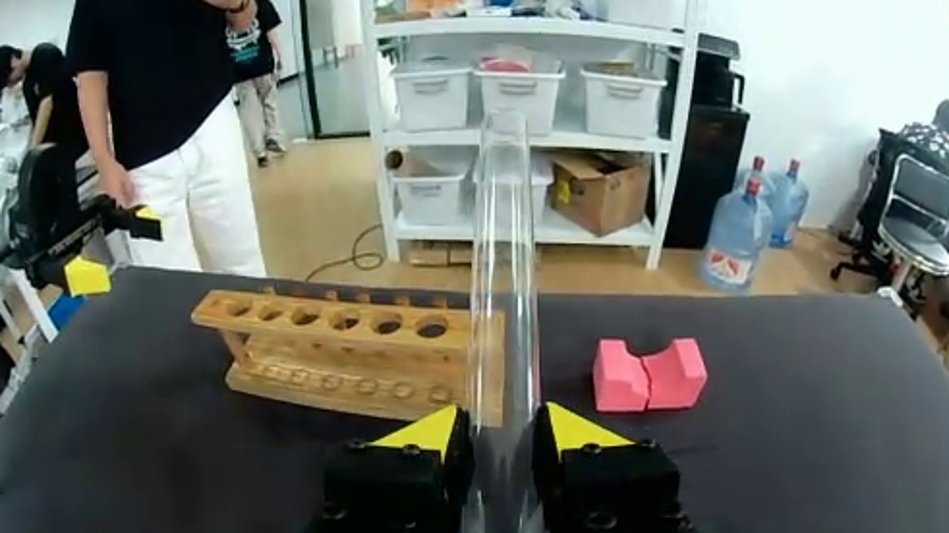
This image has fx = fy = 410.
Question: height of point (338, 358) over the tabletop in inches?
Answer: 0.6 inches

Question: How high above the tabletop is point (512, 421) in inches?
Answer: 6.5 inches

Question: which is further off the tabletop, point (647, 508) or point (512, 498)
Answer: Point (647, 508)

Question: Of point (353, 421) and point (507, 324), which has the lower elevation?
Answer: Point (353, 421)

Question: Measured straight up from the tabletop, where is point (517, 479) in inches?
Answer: 6.2 inches

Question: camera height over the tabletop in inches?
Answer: 10.3 inches

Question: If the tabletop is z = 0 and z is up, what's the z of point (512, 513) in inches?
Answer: 6.0 inches

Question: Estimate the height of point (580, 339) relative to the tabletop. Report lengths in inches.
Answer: 0.0 inches

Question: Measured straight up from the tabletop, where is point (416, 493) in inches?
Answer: 7.3 inches

